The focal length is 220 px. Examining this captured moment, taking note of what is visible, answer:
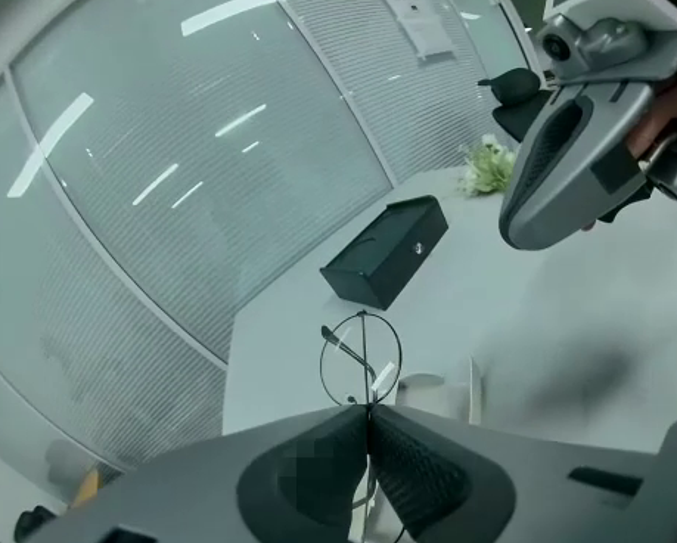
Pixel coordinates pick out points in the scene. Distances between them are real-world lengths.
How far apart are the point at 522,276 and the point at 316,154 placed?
0.863m

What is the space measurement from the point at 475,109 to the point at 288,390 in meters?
1.666

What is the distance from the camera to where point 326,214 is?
0.944 m

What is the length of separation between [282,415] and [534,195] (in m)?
0.398

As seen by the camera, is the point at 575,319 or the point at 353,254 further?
the point at 353,254

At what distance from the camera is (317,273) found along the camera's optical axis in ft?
2.252

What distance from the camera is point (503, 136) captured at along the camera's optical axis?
3.822 feet

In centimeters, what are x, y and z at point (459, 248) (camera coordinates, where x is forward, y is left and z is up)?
(38.7, -22.7, 4.8)

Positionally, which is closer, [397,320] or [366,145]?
[397,320]

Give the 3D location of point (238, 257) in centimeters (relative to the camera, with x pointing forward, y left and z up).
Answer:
(86.1, 39.4, 5.9)

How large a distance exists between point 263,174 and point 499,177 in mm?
782

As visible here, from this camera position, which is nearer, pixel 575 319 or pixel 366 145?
pixel 575 319

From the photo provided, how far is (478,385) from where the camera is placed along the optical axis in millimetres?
180

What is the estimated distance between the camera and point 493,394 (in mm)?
169

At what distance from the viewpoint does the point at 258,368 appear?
0.459 meters

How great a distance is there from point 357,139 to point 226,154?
0.532 metres

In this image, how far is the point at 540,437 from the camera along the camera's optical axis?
112mm

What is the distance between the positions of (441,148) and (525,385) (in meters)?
1.246

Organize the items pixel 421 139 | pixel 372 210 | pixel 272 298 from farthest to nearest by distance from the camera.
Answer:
pixel 421 139 → pixel 372 210 → pixel 272 298

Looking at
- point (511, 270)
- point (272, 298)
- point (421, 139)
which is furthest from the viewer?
point (421, 139)

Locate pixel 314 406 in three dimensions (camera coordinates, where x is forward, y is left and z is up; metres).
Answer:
(0.291, 0.039, -0.195)

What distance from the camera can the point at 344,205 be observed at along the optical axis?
96.1cm

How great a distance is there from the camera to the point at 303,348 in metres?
0.422
